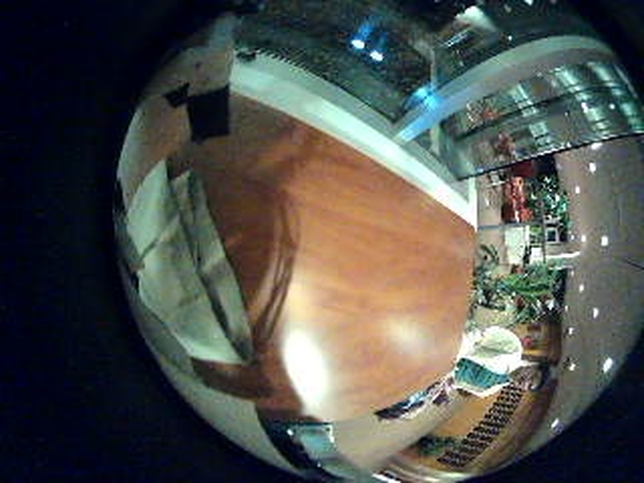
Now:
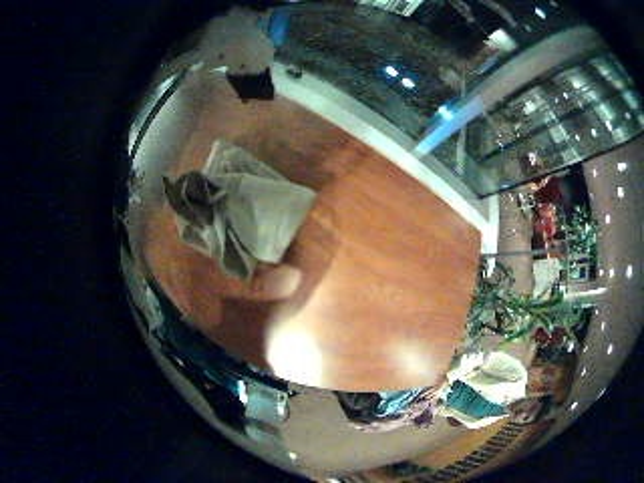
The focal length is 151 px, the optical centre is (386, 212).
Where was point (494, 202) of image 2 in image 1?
[472, 182]
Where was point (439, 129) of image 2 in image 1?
[423, 117]
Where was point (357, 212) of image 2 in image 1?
[358, 252]
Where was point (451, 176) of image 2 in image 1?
[430, 158]
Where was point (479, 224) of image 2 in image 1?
[462, 207]
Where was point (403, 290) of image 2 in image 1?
[417, 315]
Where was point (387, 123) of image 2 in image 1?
[357, 103]
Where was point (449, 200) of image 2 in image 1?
[433, 188]
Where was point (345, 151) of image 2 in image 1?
[323, 165]
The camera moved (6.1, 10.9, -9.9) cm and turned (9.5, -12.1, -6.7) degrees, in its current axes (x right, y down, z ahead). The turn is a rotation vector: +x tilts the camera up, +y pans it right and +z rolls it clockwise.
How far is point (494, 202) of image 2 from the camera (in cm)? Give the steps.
Same point in image 1: (472, 182)
Lens distortion: too large to triangulate
Depth by eye ≈ 121.2 cm
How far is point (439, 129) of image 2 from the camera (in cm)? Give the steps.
Same point in image 1: (423, 117)
Lens distortion: too large to triangulate
Depth by eye ≈ 63.5 cm
